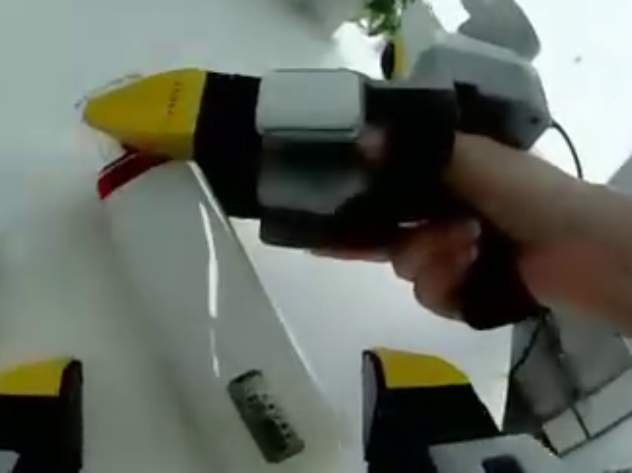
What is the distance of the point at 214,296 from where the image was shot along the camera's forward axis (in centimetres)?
12.3

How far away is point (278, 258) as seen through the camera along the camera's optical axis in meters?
0.23

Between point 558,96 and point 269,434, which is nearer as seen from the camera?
point 269,434

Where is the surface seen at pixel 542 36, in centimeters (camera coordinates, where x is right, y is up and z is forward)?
(127.9, 96.4, 179.0)

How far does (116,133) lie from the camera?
12.4 centimetres

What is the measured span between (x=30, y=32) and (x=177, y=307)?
203 millimetres

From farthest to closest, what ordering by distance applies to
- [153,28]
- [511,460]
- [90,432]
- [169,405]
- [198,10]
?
[198,10] > [153,28] > [169,405] > [90,432] > [511,460]

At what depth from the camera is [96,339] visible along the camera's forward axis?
5.11 inches

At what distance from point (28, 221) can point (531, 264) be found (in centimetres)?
19.0

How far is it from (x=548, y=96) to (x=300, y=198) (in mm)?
2268

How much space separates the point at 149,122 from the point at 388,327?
205 millimetres

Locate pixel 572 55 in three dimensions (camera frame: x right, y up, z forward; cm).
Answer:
(143.2, 84.8, 175.4)

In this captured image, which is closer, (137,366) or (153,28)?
(137,366)

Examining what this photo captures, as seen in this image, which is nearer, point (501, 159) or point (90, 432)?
point (90, 432)

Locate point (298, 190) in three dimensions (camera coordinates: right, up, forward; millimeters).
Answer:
(-5, 14, 128)

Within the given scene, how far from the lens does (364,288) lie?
0.28 meters

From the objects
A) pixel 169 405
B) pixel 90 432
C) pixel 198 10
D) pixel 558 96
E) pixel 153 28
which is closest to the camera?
pixel 90 432

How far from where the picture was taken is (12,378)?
80mm

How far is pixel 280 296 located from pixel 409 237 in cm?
8.8

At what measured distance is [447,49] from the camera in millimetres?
142

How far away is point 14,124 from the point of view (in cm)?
14.8

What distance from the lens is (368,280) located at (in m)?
0.29
